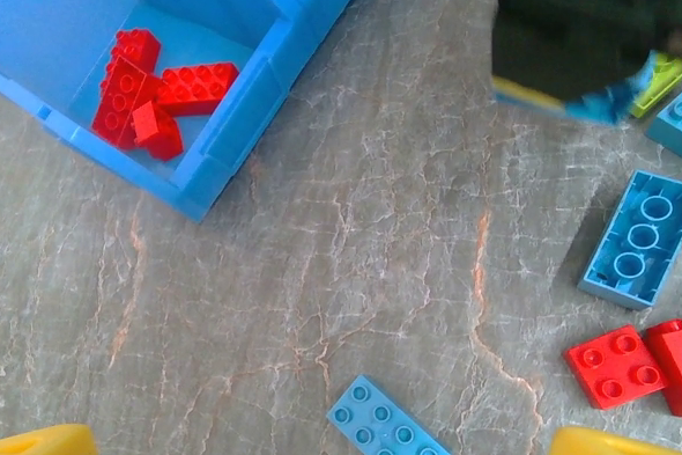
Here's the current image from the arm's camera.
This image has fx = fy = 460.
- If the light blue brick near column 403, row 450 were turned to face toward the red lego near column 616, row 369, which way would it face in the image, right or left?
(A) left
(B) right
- B
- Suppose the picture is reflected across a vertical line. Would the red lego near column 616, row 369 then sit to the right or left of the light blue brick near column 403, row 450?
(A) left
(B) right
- A
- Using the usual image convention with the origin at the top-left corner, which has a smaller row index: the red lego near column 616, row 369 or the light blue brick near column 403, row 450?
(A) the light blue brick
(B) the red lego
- B
